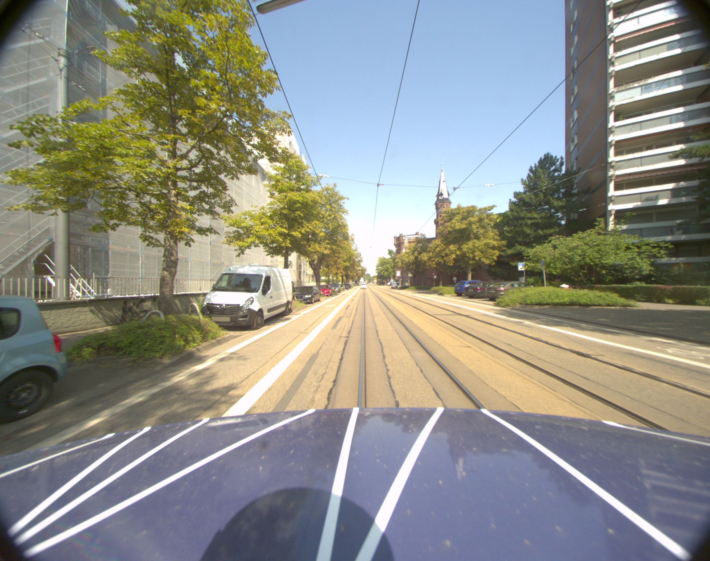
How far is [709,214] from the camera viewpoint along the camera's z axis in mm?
14618

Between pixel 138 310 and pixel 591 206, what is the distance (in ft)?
114

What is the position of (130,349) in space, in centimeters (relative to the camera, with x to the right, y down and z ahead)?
(-486, 143, 538)

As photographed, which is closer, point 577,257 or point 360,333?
point 360,333

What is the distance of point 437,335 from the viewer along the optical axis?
8.34 meters

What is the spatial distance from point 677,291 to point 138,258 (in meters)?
32.8

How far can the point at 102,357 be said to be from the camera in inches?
208

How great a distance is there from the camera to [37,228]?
45.1 ft

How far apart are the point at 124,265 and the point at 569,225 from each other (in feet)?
125

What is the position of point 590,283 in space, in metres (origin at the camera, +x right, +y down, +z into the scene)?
(19.16, -0.03, 20.37)

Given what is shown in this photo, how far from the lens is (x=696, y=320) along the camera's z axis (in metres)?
9.89

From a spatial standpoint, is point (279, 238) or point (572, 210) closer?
point (279, 238)

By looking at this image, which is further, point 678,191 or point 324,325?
point 678,191

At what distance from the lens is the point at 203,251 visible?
83.1 ft

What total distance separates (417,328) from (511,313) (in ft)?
25.9

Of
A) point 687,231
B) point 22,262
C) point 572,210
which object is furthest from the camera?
point 572,210

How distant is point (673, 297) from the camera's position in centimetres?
1305

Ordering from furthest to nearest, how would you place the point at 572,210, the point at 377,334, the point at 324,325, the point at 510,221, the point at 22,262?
1. the point at 510,221
2. the point at 572,210
3. the point at 22,262
4. the point at 324,325
5. the point at 377,334

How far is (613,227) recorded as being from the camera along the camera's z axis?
70.4 feet

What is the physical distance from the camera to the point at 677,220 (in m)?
19.7

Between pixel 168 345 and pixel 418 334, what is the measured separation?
23.4 feet

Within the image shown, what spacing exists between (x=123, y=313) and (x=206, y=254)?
21.3m

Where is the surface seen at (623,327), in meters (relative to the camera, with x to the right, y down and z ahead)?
(9.99, 1.66, 9.31)
